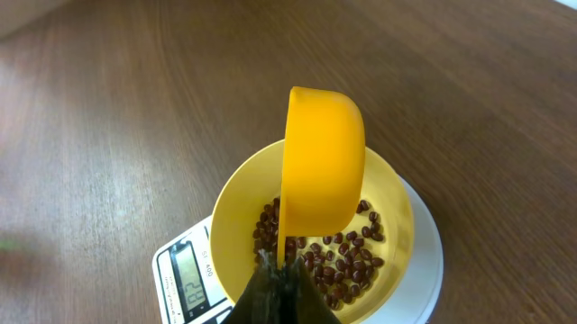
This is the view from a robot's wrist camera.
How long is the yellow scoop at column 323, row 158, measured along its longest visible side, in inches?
It's about 2.4 in long.
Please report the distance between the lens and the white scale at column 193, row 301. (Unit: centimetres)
About 23.0 cm from the camera.
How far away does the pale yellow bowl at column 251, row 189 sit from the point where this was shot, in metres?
Depth: 0.210 m.
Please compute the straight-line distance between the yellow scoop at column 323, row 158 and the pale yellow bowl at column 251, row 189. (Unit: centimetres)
Looks like 11.3 cm.
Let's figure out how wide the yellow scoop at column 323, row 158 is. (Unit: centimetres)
About 3.0 cm.
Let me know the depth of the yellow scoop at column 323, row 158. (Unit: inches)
The yellow scoop at column 323, row 158 sits about 4.2 in away.
